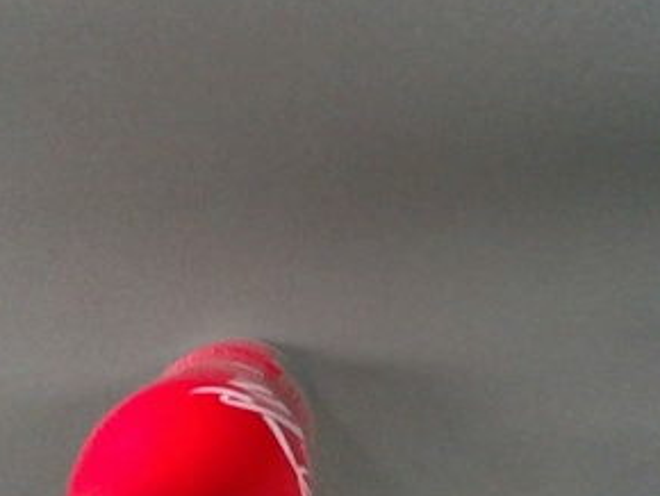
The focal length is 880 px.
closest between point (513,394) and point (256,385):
point (256,385)
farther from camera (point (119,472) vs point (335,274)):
point (335,274)
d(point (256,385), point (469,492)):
12 cm
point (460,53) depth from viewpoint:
30 cm
